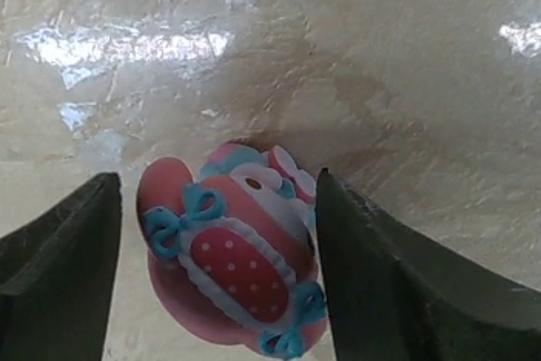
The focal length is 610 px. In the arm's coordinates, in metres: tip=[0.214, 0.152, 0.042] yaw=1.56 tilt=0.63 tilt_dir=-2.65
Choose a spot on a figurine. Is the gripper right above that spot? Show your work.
Figurine: at (228, 233)
Going straight down, the gripper lands at: (216, 184)
Error right in the image ≈ 0.009 m
Error up in the image ≈ -0.002 m
Image right, in the arm's axes = (cos(yaw), sin(yaw)) = (cos(1.56), sin(1.56)) = (0.011, 1.000)
Image up, in the arm's axes = (-sin(yaw), cos(yaw)) = (-1.000, 0.011)
Move = error right × image right + error up × image up = 0.009 × (0.011, 1.000) + (-0.002) × (-1.000, 0.011) = (0.002, 0.009) m
New position = tip + move = (0.214, 0.152) + (0.002, 0.009) = (0.216, 0.161) m
Length of the move = √(0.002² + 0.009²) = 0.009 m
Lined up (within 0.02 m)? 0.009 < 0.02, so yes
